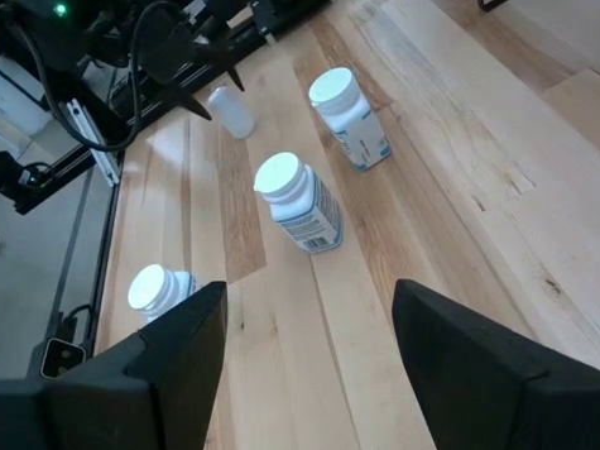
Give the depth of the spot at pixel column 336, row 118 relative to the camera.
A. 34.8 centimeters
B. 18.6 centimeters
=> A
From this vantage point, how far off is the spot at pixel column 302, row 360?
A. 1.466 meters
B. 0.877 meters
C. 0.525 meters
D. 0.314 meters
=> D
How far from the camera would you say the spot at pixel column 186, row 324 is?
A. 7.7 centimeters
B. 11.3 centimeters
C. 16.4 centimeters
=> A
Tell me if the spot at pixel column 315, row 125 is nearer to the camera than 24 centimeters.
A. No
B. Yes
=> A
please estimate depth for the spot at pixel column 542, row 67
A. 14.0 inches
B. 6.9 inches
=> A
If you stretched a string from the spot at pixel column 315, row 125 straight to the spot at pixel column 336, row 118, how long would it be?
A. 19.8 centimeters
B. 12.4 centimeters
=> B
